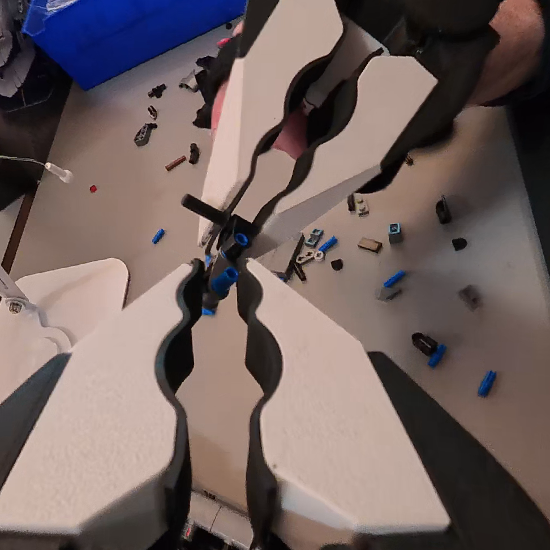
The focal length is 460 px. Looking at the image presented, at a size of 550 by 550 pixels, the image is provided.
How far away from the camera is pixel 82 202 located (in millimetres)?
507

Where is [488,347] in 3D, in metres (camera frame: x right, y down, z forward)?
(0.126, 0.046, 0.292)

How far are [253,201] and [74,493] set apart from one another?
1.203 feet

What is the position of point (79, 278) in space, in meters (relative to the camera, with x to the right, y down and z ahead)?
(-0.201, 0.005, 0.441)

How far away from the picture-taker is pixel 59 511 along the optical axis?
5.9cm

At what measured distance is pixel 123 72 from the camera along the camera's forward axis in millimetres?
615

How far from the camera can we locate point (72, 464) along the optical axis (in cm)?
6.6

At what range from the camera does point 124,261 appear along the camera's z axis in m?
0.43

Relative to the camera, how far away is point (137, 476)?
0.07m

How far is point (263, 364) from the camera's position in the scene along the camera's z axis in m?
0.10

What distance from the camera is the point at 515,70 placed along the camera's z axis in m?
0.30

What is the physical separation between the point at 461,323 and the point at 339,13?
204 mm

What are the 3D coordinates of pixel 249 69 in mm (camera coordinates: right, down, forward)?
(-11, -68, 161)

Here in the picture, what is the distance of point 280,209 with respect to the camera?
158mm
